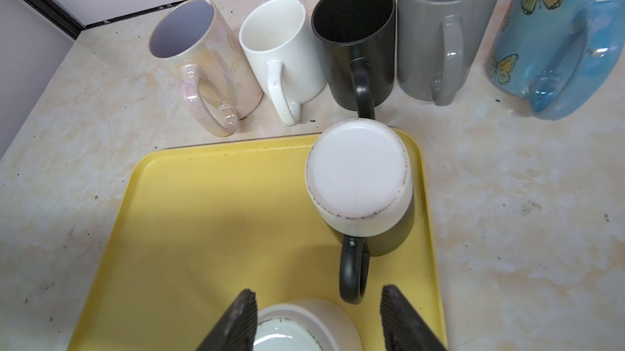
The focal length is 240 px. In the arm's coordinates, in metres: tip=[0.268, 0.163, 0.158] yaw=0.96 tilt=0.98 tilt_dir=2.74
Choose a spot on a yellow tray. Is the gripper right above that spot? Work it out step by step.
Yellow tray: pixel (220, 227)
Spot straight below the gripper: (352, 299)
Gap right in the picture ≈ -0.156 m
Gap up in the picture ≈ 0.070 m
Picture right, in the arm's axes = (cos(yaw), sin(yaw)) = (cos(0.96), sin(0.96)) = (0.574, 0.819)
Picture up, in the arm's axes = (-sin(yaw), cos(yaw)) = (-0.819, 0.574)
Move = gap right * picture right + gap up * picture up = -0.156 * (0.574, 0.819) + 0.070 * (-0.819, 0.574) = (-0.147, -0.088) m
New position = tip + move = (0.268, 0.163) + (-0.147, -0.088) = (0.121, 0.075) m
Distance to move = sqrt((-0.147)^2 + (-0.088)^2) = 0.171 m
Lined up (within 0.02 m)? 0.171 >= 0.02, so no
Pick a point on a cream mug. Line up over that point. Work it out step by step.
Cream mug: pixel (227, 78)
Spot straight below the gripper: (352, 299)
Gap right in the picture ≈ -0.128 m
Gap up in the picture ≈ 0.216 m
Picture right, in the arm's axes = (cos(yaw), sin(yaw)) = (cos(0.96), sin(0.96)) = (0.574, 0.819)
Picture up, in the arm's axes = (-sin(yaw), cos(yaw)) = (-0.819, 0.574)
Move = gap right * picture right + gap up * picture up = -0.128 * (0.574, 0.819) + 0.216 * (-0.819, 0.574) = (-0.250, 0.019) m
New position = tip + move = (0.268, 0.163) + (-0.250, 0.019) = (0.018, 0.182) m
Distance to move = sqrt((-0.250)^2 + 0.019^2) = 0.251 m
Lined up already (within 0.02 m)? 0.251 >= 0.02, so no
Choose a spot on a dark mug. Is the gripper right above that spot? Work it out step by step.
Dark mug: pixel (352, 21)
Spot straight below the gripper: (352, 299)
Gap right in the picture ≈ 0.022 m
Gap up in the picture ≈ 0.256 m
Picture right, in the arm's axes = (cos(yaw), sin(yaw)) = (cos(0.96), sin(0.96)) = (0.574, 0.819)
Picture up, in the arm's axes = (-sin(yaw), cos(yaw)) = (-0.819, 0.574)
Move = gap right * picture right + gap up * picture up = 0.022 * (0.574, 0.819) + 0.256 * (-0.819, 0.574) = (-0.197, 0.165) m
New position = tip + move = (0.268, 0.163) + (-0.197, 0.165) = (0.071, 0.328) m
Distance to move = sqrt((-0.197)^2 + 0.165^2) = 0.257 m
Lined up (within 0.02 m)? 0.257 >= 0.02, so no
